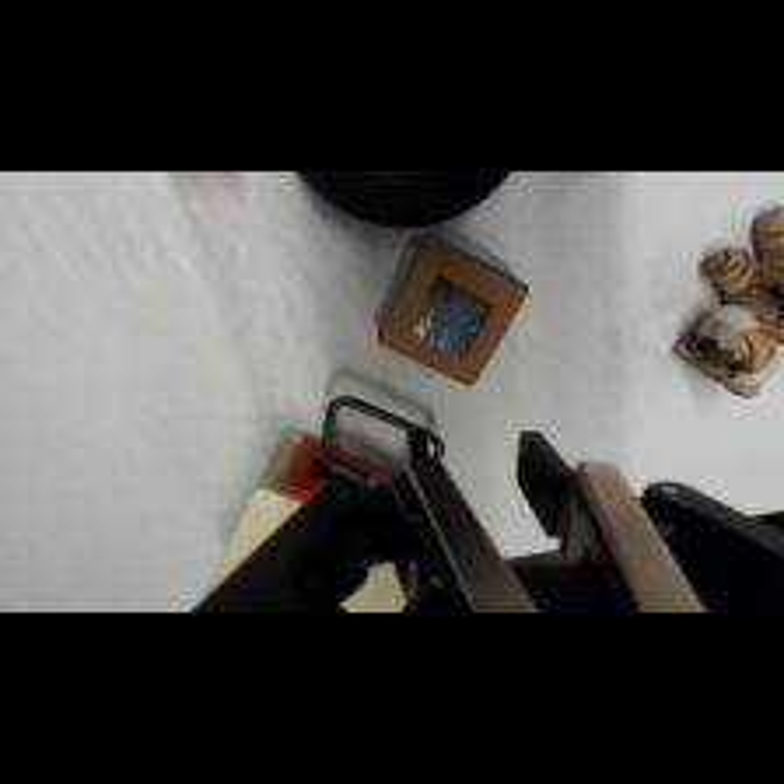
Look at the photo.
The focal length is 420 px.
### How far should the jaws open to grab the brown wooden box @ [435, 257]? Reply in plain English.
Somewhere near 89 mm.

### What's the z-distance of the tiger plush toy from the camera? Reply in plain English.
It's about 328 mm away.

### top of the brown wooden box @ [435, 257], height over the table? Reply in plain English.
It reaches 39 mm.

